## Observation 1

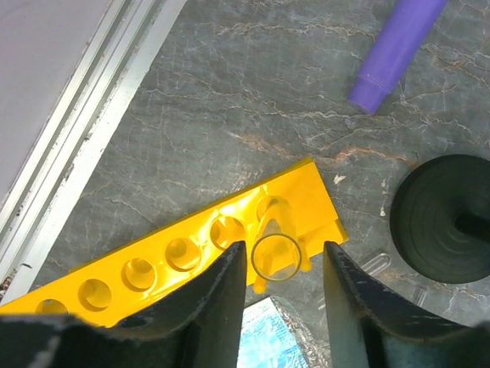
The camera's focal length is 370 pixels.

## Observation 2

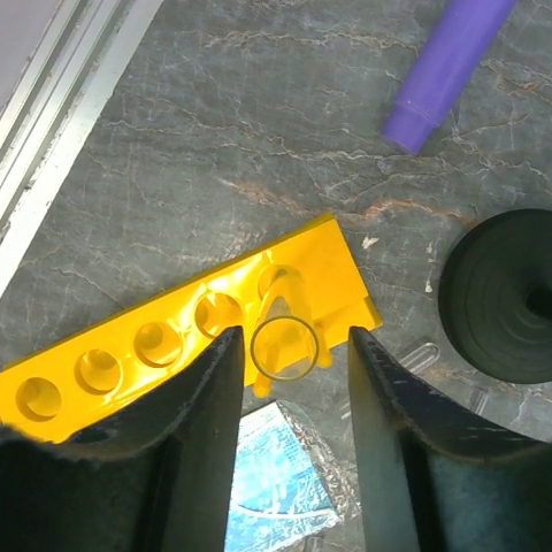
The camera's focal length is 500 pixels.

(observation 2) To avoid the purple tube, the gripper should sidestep left.
